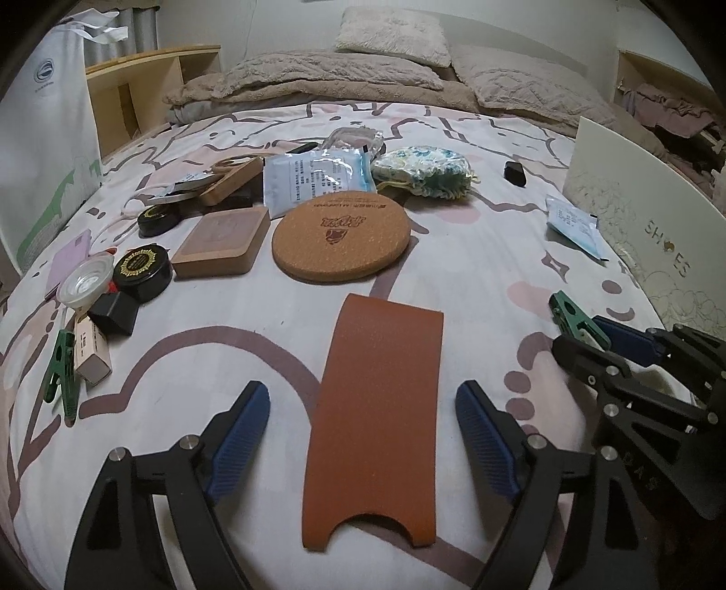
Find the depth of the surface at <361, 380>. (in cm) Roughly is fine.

11 cm.

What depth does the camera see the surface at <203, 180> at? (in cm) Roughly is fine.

23 cm.

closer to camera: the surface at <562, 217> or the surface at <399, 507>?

The surface at <399, 507>.

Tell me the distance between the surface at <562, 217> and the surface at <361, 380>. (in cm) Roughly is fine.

24 cm.

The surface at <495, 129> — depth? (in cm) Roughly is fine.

44 cm.

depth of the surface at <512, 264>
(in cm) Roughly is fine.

17 cm.

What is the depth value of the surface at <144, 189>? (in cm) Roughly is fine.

27 cm.

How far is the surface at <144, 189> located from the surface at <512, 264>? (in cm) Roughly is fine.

44 cm.

